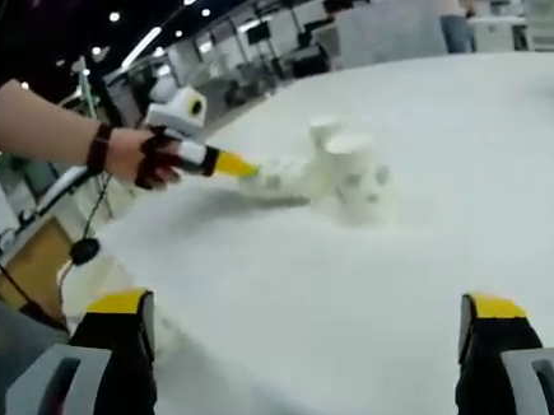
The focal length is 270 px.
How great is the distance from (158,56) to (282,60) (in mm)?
2757

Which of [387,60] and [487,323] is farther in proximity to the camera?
[387,60]

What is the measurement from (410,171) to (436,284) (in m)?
0.169

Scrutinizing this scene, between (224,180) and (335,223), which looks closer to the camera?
(335,223)

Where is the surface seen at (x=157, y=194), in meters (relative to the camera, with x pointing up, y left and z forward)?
(0.026, 0.286, 0.600)

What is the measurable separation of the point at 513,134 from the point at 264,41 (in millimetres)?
5253

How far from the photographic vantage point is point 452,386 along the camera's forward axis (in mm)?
112

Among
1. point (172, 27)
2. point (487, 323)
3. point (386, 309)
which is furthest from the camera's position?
point (172, 27)

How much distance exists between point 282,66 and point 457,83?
192.50 inches

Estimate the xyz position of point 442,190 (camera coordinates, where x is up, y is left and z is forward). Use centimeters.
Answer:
(1.5, -17.8, 25.3)

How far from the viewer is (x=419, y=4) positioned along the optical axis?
692mm

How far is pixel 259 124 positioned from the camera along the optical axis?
29.03 inches

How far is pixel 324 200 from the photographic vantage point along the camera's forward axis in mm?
327

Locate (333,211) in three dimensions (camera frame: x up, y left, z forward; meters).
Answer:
(-0.006, -0.064, 0.303)

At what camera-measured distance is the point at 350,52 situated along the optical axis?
97.3cm

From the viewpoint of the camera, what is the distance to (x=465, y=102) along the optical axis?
0.387 metres

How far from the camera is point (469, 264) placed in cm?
17.4

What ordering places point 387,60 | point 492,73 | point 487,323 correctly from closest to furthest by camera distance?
1. point 487,323
2. point 492,73
3. point 387,60

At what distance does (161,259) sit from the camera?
14.19 inches

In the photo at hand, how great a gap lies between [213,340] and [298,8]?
221.20 inches

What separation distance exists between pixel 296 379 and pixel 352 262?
0.377ft

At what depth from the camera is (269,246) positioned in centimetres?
29.7

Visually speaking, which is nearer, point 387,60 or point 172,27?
point 387,60
